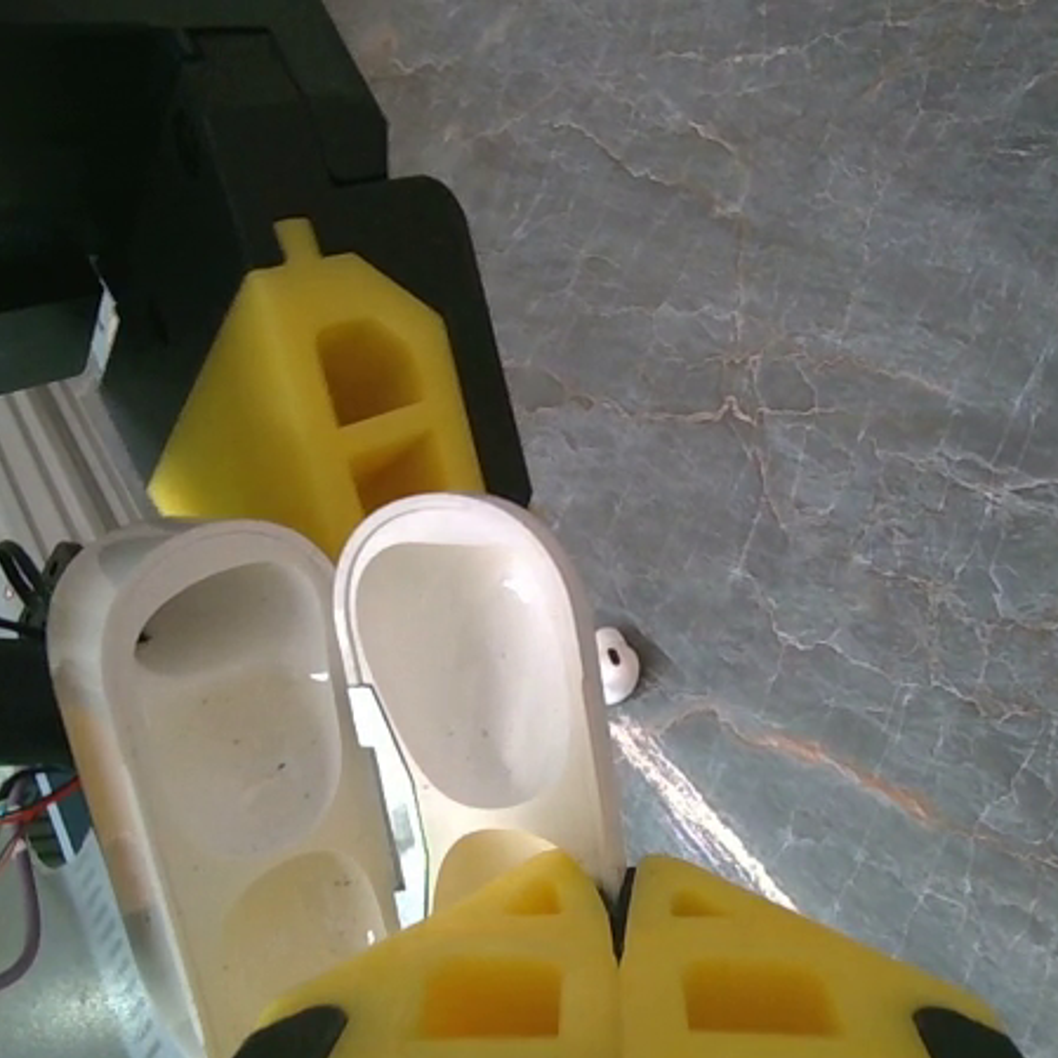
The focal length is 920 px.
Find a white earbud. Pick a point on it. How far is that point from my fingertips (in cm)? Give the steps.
Where the fingertips would meet: at (630, 904), depth ≈ 9.3 cm
White earbud: at (625, 677), depth ≈ 29.2 cm
Ahead = object depth - fingertip depth = 29.2 - 9.3 = 19.9 cm
Right of the fingertips ≈ -0.1 cm
Down from the fingertips ≈ 0.3 cm
Distance = √(ahead² + right² + down²) = √(19.9² + (-0.1)² + 0.3²) = 19.9 cm
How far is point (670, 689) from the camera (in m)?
0.29
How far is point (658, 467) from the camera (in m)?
0.30
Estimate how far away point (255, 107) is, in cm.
8.7
